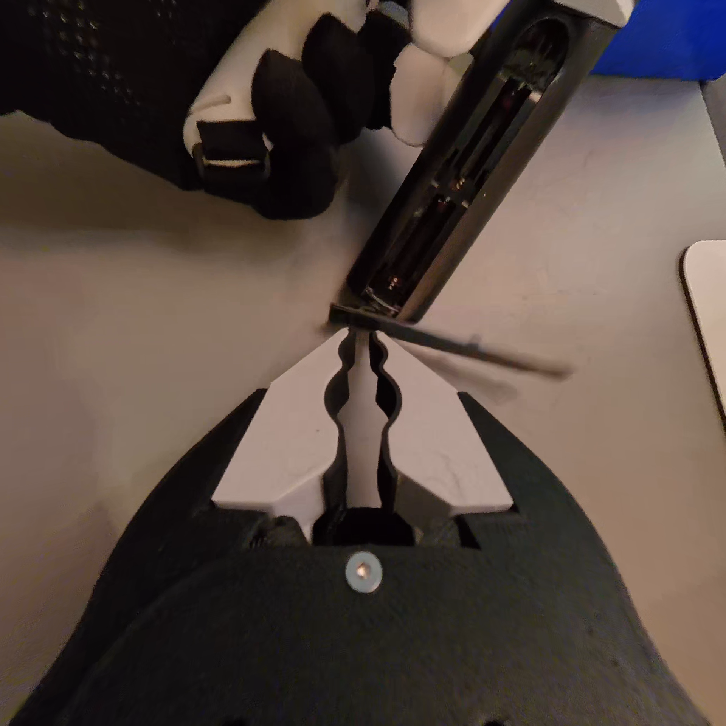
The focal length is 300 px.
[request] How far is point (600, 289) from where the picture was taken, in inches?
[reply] Close to 8.4in.
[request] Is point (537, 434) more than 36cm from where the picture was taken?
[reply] no
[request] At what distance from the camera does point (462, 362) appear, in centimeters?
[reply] The camera is 17.7cm from point (462, 362).
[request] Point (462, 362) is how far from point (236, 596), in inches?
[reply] They're about 6.1in apart.
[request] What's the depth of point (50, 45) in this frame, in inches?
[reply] It's about 3.2in away.
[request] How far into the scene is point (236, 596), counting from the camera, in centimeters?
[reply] Point (236, 596) sits about 4.7cm away.
